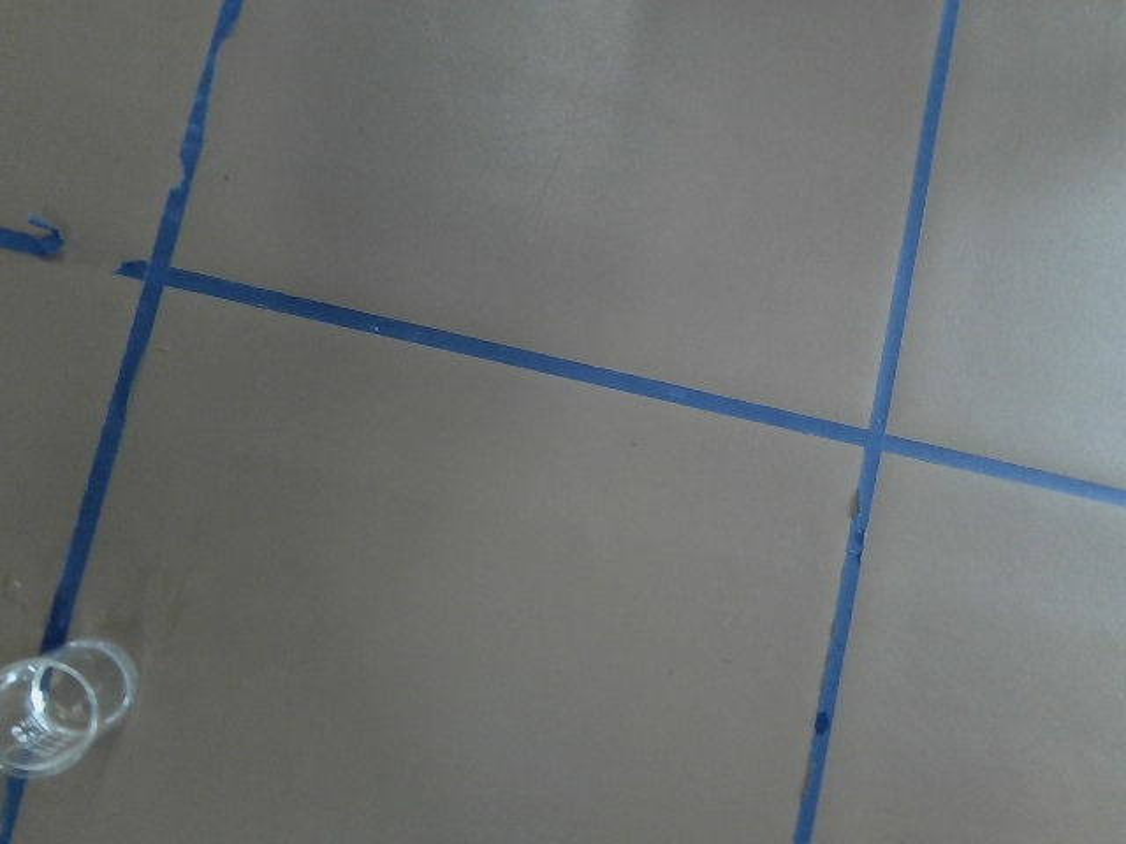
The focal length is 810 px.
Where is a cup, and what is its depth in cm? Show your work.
Location: (73, 693)
Edges: (68, 644), (68, 767)
Span in the image = 767 - 644 = 123 px
Physical span ≈ 6.0 cm
Distance = focal length * physical span / span in the image = 810 * 6.0 / 123 = 39.5 cm
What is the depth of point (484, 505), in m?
0.433
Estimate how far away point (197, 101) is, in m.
0.424
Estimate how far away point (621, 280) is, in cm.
45.3
